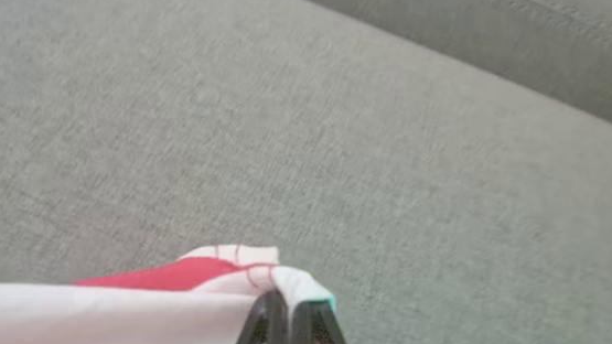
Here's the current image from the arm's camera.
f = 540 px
Prompt: ok so pixel (384, 282) and pixel (188, 93), which one is further away from the camera in this shot
Response: Pixel (188, 93)

Prompt: depth from camera for pixel (366, 46)
A rough figure will do. Write numbers in words.
Response: Twenty-seven centimetres

Prompt: From where this photo was taken, how far away is pixel (384, 303)? A rough figure will do. Write numbers in words.
Response: Nineteen centimetres

Prompt: Depth to pixel (309, 212), please. A rough figure will do. Write numbers in words.
Response: Twenty centimetres

Prompt: Give me the range from the camera to pixel (555, 18). A rough figure will do. Write numbers in words.
Response: Thirty-nine centimetres

Prompt: Need depth of pixel (189, 248) from the camera. A rough figure will do. Write numbers in words.
Response: Eighteen centimetres

